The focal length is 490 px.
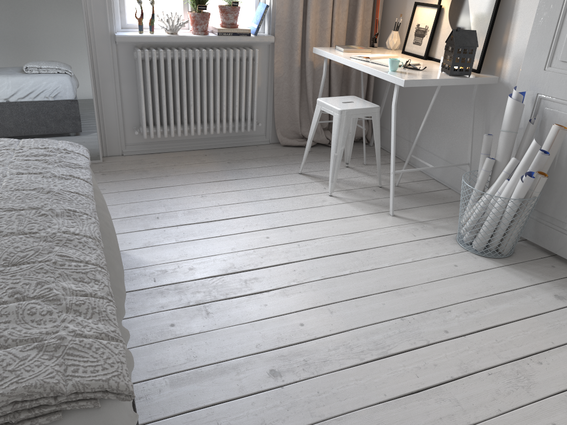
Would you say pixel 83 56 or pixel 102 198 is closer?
pixel 102 198

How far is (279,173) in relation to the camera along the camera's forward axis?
3.36 m

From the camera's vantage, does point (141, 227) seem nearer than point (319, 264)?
No

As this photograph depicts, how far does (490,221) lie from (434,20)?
1415 mm

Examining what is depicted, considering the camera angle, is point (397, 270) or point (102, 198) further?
point (397, 270)

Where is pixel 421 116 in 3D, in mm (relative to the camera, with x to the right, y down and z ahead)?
(982, -671, 3491)

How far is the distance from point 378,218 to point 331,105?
0.74 m

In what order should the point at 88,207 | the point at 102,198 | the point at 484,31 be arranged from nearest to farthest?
the point at 88,207 < the point at 102,198 < the point at 484,31

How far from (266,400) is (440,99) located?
8.02 feet

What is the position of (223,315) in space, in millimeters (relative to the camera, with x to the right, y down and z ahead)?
(-239, 420, 1975)

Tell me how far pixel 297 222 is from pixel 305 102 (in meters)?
1.39

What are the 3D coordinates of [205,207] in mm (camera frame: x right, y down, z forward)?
(-447, -17, 2820)

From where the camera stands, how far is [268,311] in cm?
201

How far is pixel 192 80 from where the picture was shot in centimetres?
337

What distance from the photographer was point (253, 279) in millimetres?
2204

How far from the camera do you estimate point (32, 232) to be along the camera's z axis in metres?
1.28

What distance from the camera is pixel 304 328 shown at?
192cm

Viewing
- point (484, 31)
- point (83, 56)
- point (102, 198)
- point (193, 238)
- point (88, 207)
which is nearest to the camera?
point (88, 207)

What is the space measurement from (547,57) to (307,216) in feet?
4.73

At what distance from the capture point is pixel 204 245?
96.2 inches

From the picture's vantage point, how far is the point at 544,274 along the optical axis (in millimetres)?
2385

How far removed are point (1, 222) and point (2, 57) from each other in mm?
2082

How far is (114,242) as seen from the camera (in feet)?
5.07
